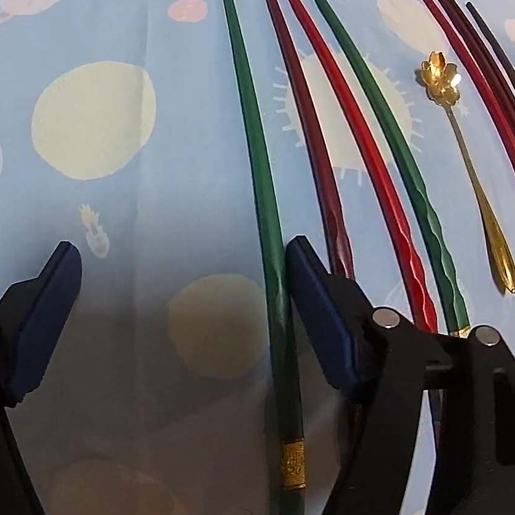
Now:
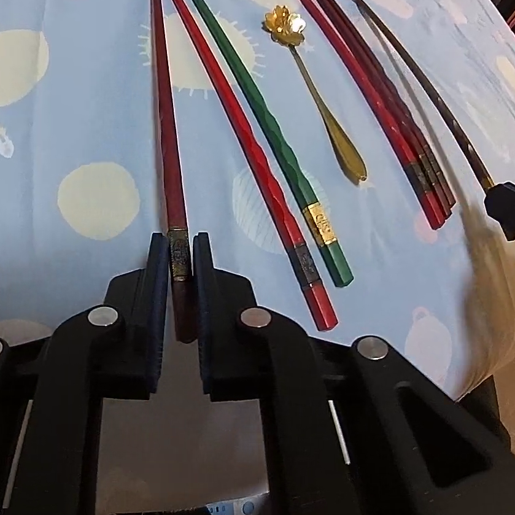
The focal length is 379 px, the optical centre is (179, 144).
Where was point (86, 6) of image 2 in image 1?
[202, 35]
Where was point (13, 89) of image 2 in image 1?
[107, 155]
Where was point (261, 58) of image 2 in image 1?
[417, 123]
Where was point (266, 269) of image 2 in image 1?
hidden
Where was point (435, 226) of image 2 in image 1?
out of view
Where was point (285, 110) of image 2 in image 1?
[444, 198]
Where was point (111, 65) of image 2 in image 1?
[240, 129]
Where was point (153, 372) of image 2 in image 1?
on the gripper
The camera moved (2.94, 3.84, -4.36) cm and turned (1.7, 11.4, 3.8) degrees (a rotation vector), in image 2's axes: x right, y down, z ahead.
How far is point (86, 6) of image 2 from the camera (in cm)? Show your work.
In image 1: (202, 35)
Lens distortion: too large to triangulate
Estimated depth ≈ 21.1 cm
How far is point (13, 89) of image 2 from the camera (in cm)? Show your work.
In image 1: (107, 155)
Lens distortion: too large to triangulate
Estimated depth ≈ 17.5 cm
